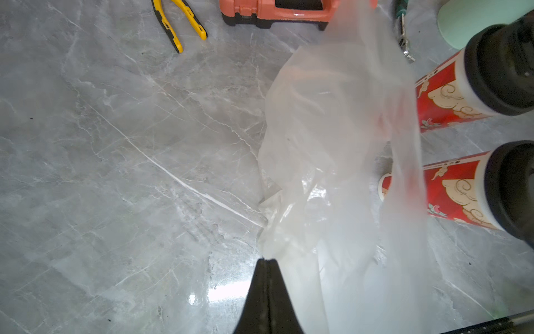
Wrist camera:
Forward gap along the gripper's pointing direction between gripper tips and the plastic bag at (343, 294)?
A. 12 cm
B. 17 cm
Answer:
A
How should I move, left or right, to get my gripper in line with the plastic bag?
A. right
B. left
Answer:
A
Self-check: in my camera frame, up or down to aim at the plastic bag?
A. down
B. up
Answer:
A
